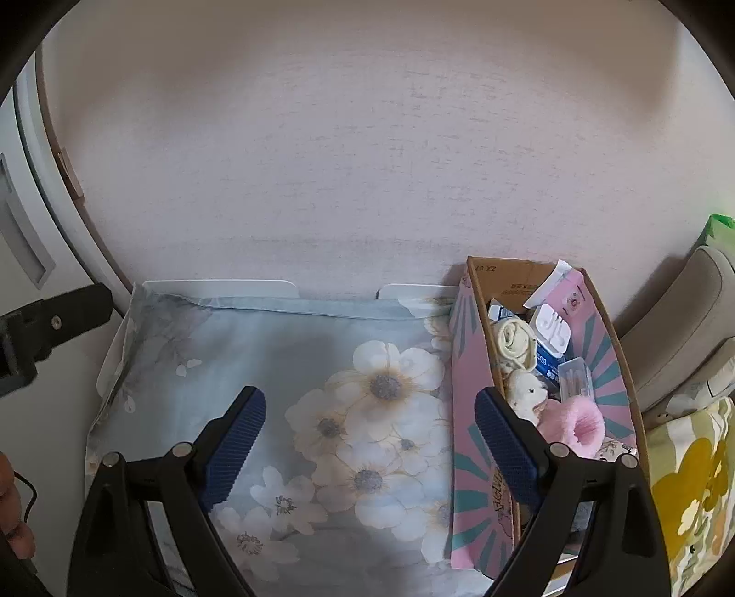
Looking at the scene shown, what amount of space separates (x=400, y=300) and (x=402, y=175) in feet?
0.461

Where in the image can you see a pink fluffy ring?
(581, 425)

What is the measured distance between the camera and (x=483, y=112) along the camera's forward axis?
0.141 meters

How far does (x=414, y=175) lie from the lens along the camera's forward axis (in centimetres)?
18.2

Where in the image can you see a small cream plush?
[526, 395]

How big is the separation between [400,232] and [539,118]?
0.481 feet

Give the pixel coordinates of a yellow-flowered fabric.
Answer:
(689, 482)

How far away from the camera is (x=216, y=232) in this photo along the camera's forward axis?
21.3 cm

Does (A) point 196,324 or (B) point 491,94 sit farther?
(A) point 196,324

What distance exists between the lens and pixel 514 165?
17.0 centimetres

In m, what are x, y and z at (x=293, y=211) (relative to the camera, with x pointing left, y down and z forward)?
(0.057, -0.076, 0.204)

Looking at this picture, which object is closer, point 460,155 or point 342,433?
point 460,155

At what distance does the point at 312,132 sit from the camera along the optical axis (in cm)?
15.4

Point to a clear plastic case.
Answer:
[574,377]

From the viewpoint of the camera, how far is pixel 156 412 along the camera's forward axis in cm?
26.2

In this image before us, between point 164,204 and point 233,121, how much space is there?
0.100 metres

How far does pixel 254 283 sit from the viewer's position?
0.270 meters

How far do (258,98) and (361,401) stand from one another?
0.284 meters

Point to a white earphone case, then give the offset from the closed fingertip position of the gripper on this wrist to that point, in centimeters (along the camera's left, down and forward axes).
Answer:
(554, 331), offset (-20.0, -1.3, 13.0)

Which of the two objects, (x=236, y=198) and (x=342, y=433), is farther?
(x=342, y=433)

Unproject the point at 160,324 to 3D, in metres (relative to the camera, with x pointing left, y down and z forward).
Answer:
(0.287, 0.021, 0.313)

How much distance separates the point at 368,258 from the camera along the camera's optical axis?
247 millimetres

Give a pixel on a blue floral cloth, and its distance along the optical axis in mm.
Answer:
(294, 368), 305 mm
